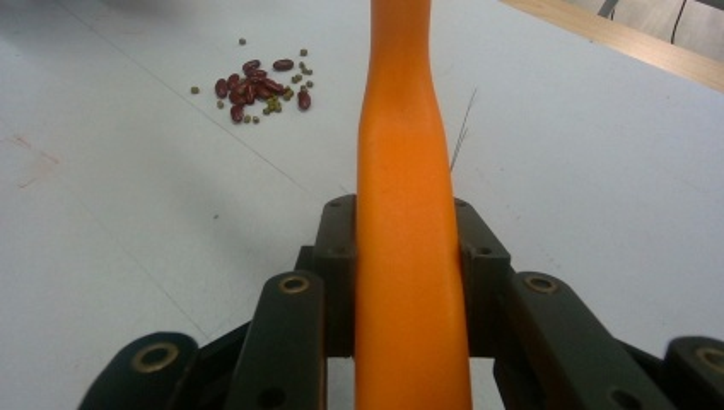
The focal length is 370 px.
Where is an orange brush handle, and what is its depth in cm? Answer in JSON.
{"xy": [410, 342], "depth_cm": 7.2}
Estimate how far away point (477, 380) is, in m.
0.174
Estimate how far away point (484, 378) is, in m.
0.174
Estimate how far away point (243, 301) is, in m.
0.185
